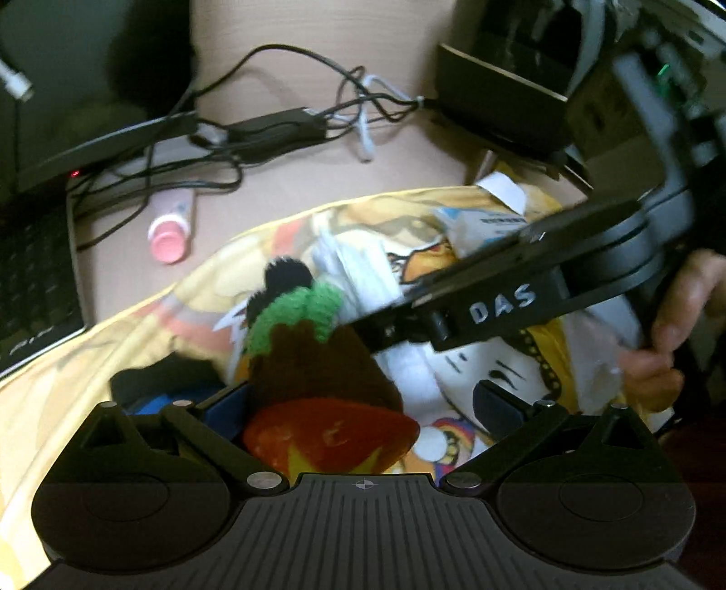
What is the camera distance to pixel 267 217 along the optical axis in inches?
11.28

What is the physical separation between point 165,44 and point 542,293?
0.837ft

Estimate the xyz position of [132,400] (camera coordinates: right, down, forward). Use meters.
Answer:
(-0.122, 0.053, 0.143)

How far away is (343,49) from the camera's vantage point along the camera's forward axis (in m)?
0.36

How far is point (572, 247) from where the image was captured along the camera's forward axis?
81mm

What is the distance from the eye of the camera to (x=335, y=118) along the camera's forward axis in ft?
1.31

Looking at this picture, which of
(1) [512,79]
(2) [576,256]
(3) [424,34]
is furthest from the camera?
(3) [424,34]

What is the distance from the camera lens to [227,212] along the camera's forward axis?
0.28m

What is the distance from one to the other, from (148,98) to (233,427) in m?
0.22

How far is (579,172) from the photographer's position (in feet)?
1.43

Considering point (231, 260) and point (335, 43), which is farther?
point (335, 43)

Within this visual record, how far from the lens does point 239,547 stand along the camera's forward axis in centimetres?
4.0

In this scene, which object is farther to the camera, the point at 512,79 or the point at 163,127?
the point at 512,79

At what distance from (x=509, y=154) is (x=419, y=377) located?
0.28 metres

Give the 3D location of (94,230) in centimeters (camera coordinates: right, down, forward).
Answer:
(-25.6, -6.6, 24.2)

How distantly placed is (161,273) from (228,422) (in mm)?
176

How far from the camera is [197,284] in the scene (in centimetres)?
21.9

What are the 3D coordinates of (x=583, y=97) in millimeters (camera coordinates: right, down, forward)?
(98, -90, 108)

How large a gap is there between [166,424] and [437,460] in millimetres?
152

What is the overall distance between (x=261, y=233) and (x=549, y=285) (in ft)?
0.74

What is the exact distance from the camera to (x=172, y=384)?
15.6 cm

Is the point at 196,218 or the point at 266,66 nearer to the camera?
the point at 196,218

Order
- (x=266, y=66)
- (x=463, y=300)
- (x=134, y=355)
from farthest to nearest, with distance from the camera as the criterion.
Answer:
(x=266, y=66)
(x=134, y=355)
(x=463, y=300)
